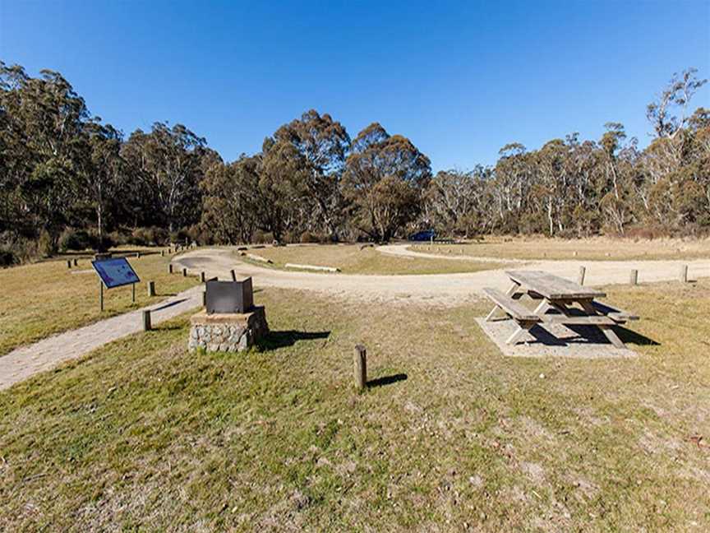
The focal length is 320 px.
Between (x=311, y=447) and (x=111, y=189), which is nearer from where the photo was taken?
(x=311, y=447)

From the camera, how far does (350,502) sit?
239cm

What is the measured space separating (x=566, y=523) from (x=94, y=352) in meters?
6.83

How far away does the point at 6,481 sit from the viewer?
271cm

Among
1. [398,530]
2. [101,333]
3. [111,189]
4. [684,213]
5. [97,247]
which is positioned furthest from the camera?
[111,189]

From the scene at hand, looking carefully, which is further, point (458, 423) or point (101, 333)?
point (101, 333)

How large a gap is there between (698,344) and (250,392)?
6972 millimetres

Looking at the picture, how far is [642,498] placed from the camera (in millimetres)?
2342

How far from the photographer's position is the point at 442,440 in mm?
3062

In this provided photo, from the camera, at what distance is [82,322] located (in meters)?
7.43

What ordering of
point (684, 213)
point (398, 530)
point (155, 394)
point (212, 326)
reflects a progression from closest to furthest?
1. point (398, 530)
2. point (155, 394)
3. point (212, 326)
4. point (684, 213)

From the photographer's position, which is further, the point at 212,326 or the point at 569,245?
the point at 569,245

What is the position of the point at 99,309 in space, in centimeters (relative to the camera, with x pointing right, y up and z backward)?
(-677, -114, -848)

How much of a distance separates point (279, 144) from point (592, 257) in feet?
105

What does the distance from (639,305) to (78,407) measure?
10479 millimetres

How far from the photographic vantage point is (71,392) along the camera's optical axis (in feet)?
13.7

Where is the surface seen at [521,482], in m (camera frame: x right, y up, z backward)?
(1.32, -1.71, -2.54)

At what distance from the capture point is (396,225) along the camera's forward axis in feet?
133

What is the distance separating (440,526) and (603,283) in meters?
10.7

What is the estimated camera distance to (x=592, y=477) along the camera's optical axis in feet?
8.43

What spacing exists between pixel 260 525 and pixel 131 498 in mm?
1116

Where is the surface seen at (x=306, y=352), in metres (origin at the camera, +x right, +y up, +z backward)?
(-0.80, -1.42, -5.32)

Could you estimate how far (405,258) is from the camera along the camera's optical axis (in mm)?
19328
